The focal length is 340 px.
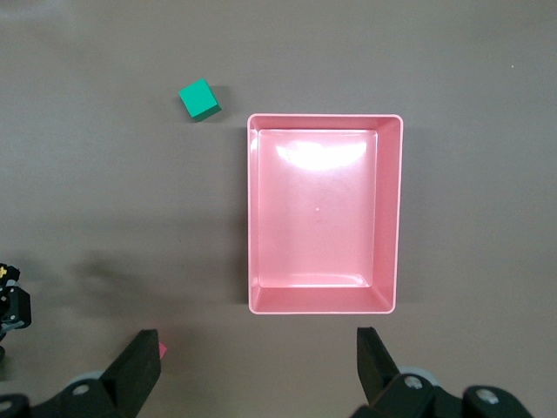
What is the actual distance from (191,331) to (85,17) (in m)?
0.603

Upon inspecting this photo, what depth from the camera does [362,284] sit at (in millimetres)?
642

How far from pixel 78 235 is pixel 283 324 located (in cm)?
42.4

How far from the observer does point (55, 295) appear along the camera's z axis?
64.5cm

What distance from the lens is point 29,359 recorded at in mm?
659

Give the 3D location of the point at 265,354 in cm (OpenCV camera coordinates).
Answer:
(-3.0, 28.3, 65.8)

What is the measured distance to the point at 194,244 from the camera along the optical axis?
0.634 meters

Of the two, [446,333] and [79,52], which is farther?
[446,333]

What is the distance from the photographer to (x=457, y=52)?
1.954 feet

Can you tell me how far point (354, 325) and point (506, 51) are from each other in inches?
22.50

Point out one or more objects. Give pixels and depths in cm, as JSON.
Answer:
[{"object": "pink bin", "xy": [252, 218], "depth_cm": 55.8}]

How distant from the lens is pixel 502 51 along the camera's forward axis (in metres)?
0.595

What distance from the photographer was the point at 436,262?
63.8cm

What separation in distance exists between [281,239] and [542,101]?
537 millimetres

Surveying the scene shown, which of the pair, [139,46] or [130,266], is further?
[130,266]

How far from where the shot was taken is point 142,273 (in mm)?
640

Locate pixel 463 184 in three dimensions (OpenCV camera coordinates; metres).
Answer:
(0.340, -0.049, 0.622)

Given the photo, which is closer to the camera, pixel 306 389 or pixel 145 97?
pixel 145 97
